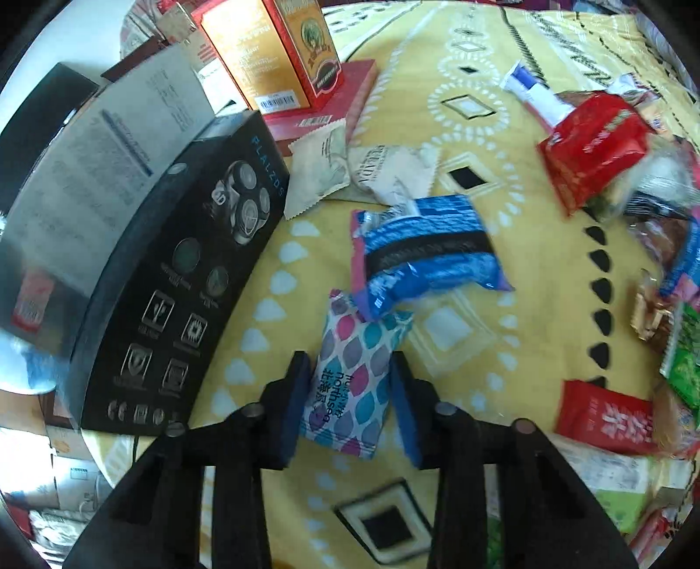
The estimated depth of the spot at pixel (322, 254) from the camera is 5.8 inches.
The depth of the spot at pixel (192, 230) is 4.3 inches.
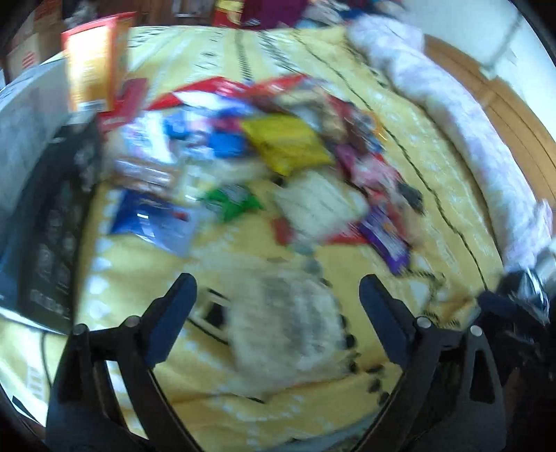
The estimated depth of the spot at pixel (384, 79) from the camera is 26.2 inches.
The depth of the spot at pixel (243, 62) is 17.1 inches.
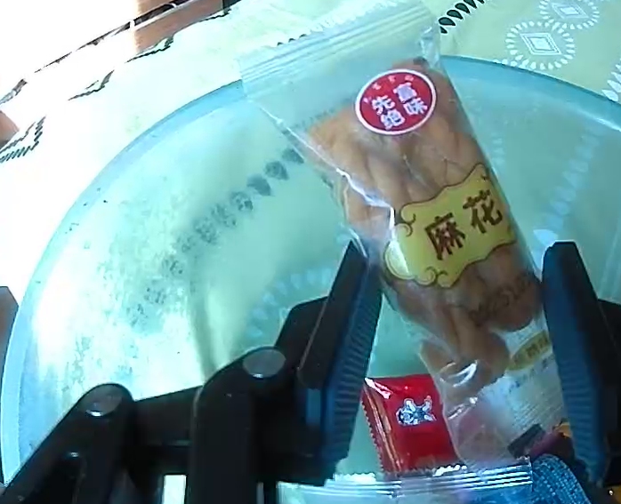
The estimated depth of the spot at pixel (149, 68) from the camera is 16.5 inches.
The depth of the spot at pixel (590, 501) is 7.1 inches.
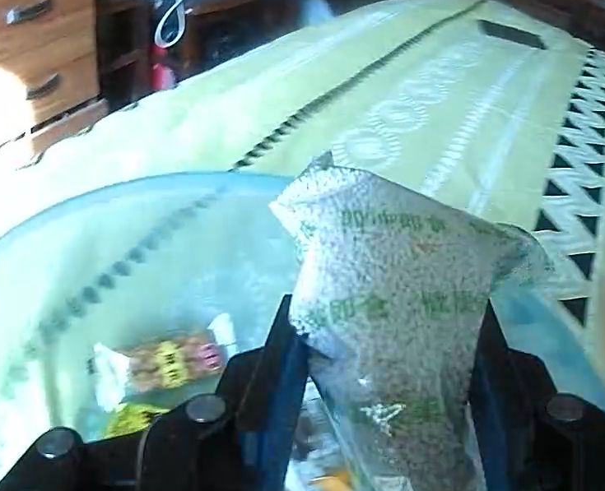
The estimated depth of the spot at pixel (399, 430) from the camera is 3.2 inches.
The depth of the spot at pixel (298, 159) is 21.0 inches.
